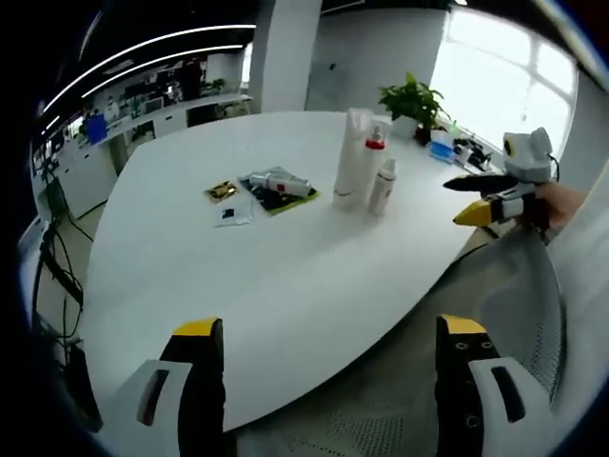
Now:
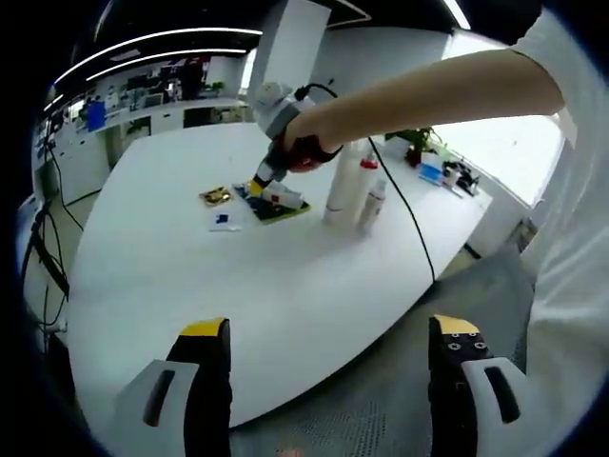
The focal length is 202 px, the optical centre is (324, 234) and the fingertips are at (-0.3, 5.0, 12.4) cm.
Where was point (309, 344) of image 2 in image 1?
[320, 338]
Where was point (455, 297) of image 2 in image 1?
[472, 283]
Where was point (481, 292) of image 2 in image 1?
[499, 280]
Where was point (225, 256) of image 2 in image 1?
[234, 251]
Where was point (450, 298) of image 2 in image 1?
[468, 284]
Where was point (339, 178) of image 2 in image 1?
[345, 161]
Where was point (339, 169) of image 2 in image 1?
[344, 152]
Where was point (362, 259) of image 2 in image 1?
[374, 244]
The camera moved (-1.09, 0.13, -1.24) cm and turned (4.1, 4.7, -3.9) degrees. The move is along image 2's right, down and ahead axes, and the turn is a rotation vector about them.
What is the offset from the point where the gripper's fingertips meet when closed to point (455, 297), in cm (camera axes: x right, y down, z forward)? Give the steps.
In image 1: (472, 283)
Lens distortion: too large to triangulate
Estimated depth ≈ 26.9 cm
Right of the camera ≈ 21.6 cm
Down from the camera ≈ 10.4 cm
From the fingertips = (right, down, depth) - fingertips = (21.6, 10.4, 26.9) - (-0.3, 5.0, 12.4) = (21.9, 5.4, 14.5) cm
Would closing now pinch that exact spot? no
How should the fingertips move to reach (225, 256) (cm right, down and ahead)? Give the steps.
In image 1: (234, 251)
Lens distortion: too large to triangulate
Estimated depth ≈ 27.1 cm
Right of the camera ≈ -14.5 cm
Down from the camera ≈ 3.3 cm
From the fingertips = (right, down, depth) - fingertips = (-14.5, 3.3, 27.1) - (-0.3, 5.0, 12.4) = (-14.2, -1.7, 14.7) cm
Would closing now pinch that exact spot? no
